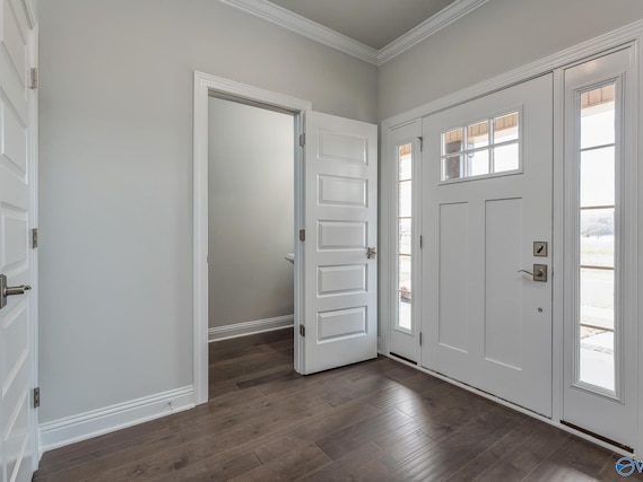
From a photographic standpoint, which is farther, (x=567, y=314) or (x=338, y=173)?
(x=338, y=173)

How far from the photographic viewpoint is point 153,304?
210cm

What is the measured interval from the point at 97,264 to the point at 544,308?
8.80 feet

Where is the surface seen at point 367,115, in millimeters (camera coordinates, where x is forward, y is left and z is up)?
(3150, -441, 1192)

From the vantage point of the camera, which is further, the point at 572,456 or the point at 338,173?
the point at 338,173

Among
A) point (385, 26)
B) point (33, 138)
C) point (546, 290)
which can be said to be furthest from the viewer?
point (385, 26)

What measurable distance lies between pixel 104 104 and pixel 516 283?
2.78 meters

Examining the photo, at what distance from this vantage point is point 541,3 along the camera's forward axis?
204 centimetres

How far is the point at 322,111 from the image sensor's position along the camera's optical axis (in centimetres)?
286

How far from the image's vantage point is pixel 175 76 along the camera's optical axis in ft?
7.10

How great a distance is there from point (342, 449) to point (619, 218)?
6.22 ft

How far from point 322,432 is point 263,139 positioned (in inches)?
125

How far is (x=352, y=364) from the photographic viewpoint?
9.58ft

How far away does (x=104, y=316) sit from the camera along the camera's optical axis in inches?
76.9

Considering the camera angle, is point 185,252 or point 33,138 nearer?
point 33,138

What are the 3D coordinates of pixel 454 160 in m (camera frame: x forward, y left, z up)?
(2.52, -1.01, 0.61)

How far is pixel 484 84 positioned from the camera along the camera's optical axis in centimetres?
232

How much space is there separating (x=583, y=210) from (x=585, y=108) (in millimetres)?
573

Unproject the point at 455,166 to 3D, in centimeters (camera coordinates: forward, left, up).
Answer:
(251, -102, 57)

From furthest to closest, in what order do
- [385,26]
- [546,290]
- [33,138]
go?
[385,26] → [546,290] → [33,138]

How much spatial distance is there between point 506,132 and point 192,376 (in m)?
2.68

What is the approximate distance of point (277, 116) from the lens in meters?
4.03

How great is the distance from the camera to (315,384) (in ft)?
8.33
